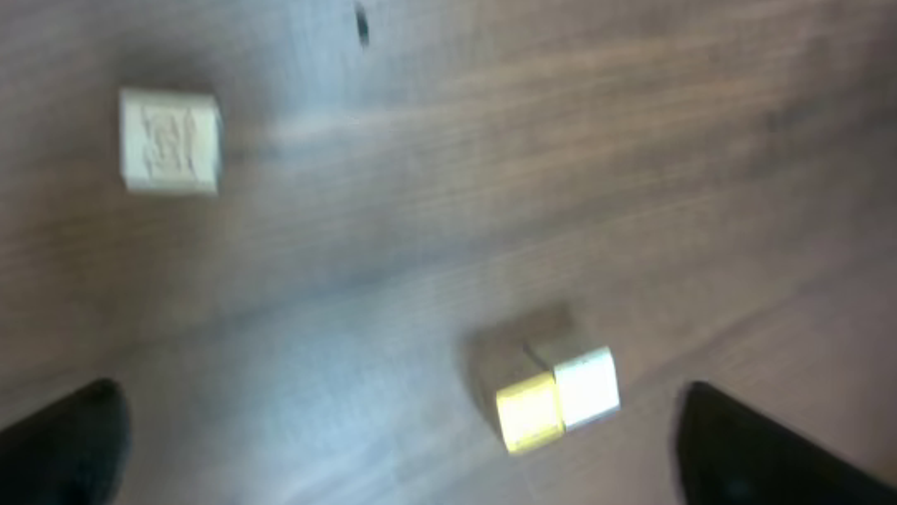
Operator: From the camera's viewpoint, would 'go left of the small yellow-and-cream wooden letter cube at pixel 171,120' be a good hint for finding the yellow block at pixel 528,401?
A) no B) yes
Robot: A
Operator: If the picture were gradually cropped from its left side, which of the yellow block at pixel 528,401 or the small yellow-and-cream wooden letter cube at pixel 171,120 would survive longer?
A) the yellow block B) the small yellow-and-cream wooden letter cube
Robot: A
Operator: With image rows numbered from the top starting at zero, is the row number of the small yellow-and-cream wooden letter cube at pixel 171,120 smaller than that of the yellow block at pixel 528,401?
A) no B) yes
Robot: B
